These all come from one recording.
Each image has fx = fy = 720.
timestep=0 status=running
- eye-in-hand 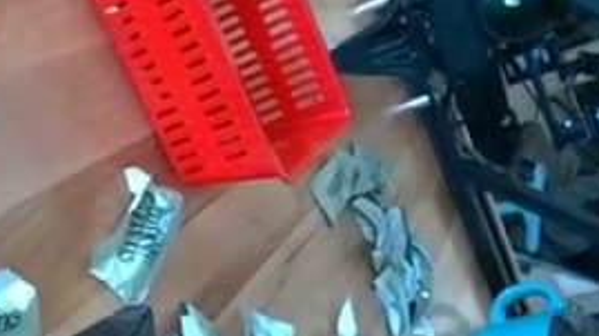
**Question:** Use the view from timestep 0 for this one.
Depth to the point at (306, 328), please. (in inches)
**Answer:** 15.9 inches.

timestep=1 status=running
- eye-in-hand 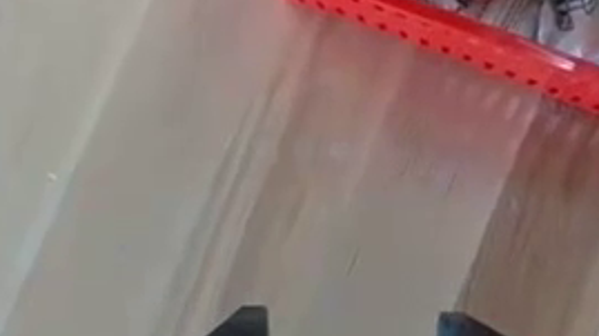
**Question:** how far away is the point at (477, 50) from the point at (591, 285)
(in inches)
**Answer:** 3.3 inches.

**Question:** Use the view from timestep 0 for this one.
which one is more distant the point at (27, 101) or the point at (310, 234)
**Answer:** The point at (310, 234).

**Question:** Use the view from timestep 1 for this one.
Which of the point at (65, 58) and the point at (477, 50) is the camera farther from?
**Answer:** The point at (65, 58).

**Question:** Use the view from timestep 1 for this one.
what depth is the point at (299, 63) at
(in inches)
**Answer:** 9.9 inches.

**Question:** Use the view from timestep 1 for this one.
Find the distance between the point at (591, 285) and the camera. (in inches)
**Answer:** 8.9 inches.

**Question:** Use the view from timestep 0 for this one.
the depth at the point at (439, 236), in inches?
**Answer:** 27.3 inches.

